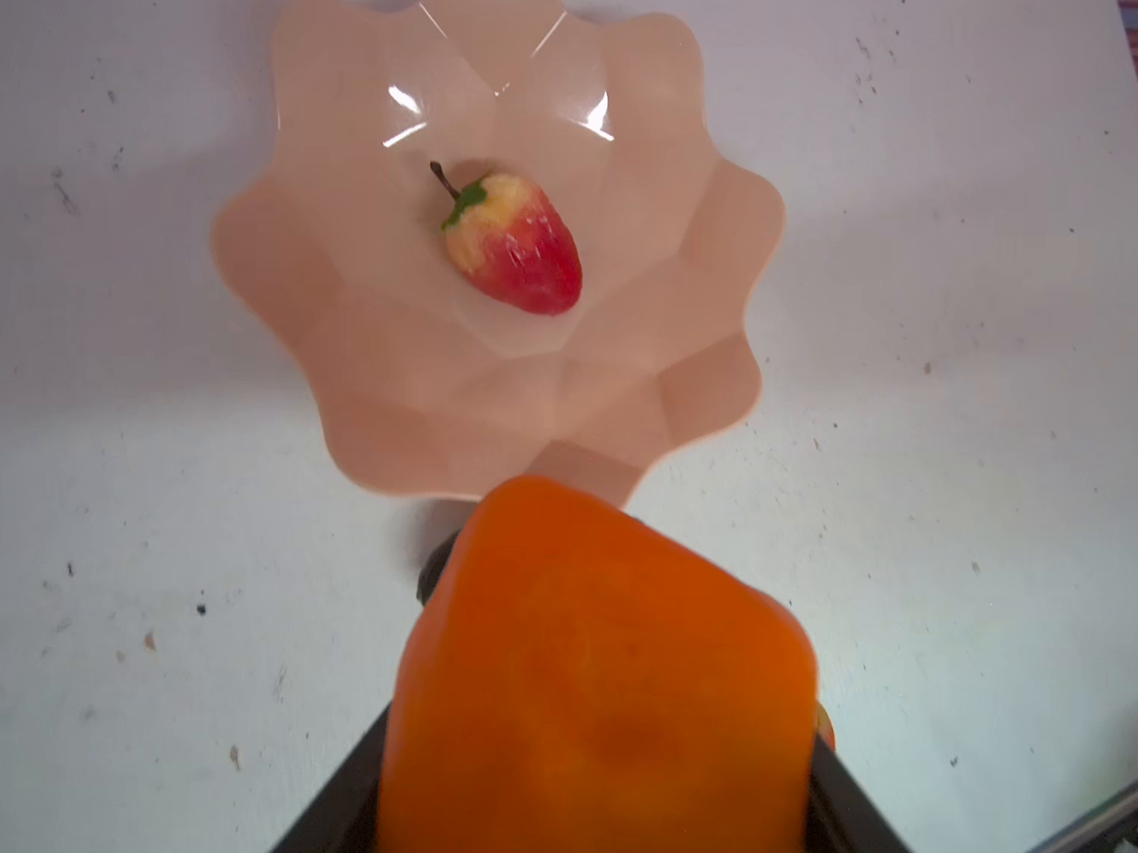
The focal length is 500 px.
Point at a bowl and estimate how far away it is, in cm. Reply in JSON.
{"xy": [704, 230], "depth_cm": 28.2}
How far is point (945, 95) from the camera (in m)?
0.393
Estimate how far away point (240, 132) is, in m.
0.260
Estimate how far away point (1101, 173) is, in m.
0.430
